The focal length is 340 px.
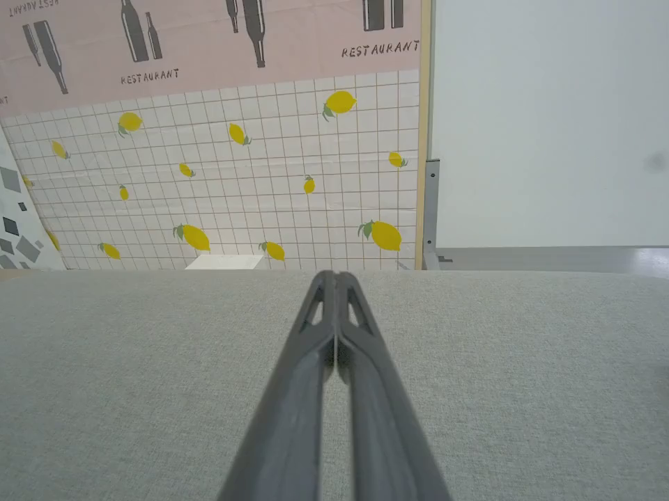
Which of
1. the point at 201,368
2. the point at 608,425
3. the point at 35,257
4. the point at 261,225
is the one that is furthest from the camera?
the point at 35,257

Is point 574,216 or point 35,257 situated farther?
point 35,257

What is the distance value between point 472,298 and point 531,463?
193 mm

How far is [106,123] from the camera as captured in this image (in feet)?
3.12

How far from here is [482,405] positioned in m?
0.25

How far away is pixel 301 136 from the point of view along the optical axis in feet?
2.91

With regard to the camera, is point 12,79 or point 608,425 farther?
point 12,79

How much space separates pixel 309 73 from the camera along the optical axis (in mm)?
820

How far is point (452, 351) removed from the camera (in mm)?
306

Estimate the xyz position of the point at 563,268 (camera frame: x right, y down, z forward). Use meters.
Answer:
(0.724, 0.059, 1.101)

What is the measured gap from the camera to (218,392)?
285mm

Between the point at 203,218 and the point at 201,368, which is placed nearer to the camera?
the point at 201,368

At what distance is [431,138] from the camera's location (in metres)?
0.99

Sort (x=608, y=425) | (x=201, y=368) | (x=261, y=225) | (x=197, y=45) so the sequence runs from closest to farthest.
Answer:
(x=608, y=425), (x=201, y=368), (x=197, y=45), (x=261, y=225)

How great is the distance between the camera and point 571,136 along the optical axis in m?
0.94

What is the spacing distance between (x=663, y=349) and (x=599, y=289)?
0.352 feet

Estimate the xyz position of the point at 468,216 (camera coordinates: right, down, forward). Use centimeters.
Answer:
(41.6, -10.6, 107.7)

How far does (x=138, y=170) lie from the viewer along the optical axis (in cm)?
100.1

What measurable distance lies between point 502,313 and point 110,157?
3.646 ft

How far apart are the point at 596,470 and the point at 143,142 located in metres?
1.12

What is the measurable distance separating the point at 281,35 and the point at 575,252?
1044mm

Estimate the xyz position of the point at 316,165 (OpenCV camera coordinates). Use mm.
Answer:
(-46, -226, 912)

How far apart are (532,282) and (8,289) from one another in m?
0.77
